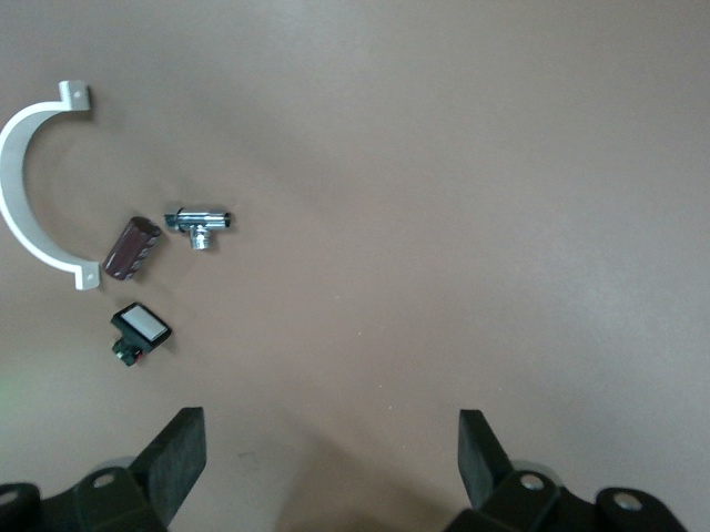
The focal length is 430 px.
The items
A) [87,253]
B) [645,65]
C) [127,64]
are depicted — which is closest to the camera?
[645,65]

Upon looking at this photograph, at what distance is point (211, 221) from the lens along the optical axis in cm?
39.8

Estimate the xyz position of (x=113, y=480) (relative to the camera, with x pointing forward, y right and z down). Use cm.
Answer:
(10.3, -5.9, 5.1)

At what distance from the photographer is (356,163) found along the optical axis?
0.38 meters

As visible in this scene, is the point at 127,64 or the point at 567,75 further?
the point at 127,64

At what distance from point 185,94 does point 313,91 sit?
120 mm

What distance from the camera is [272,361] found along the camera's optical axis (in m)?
0.44

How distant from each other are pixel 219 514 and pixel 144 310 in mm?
261

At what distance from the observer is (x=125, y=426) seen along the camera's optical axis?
49.1 cm

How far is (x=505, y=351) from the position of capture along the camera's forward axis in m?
0.41

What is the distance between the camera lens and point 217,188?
40.8 cm

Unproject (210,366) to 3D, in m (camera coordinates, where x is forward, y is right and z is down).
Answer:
(0.456, -0.158, 0.102)

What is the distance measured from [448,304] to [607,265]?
5.57 inches

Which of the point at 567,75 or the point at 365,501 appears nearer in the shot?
the point at 567,75

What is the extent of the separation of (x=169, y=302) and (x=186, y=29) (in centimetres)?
25.9

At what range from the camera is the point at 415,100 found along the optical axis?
36.5 centimetres

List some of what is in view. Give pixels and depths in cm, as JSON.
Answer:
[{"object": "dark red block", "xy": [131, 247], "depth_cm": 40.9}, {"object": "white curved bracket", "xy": [13, 183], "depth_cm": 42.8}, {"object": "small black-framed switch", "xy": [140, 330], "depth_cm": 42.3}, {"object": "metal fitting", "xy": [198, 222], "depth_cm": 39.8}]

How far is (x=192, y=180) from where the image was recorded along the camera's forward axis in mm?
409
